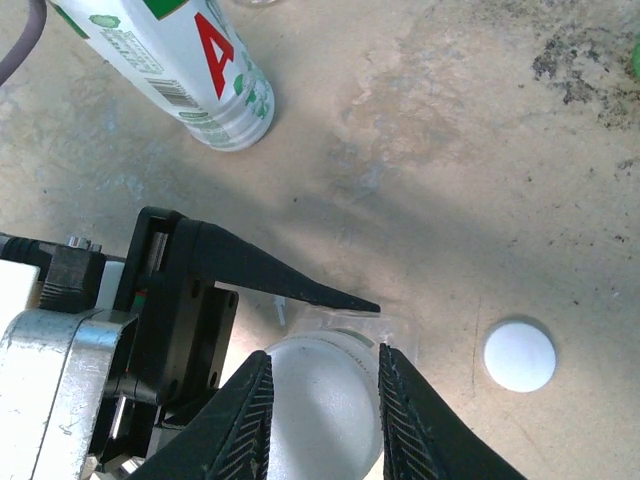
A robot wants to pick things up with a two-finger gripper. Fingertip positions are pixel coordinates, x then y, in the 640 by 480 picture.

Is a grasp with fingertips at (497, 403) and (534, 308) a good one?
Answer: Yes

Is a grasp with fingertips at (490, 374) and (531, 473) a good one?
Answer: No

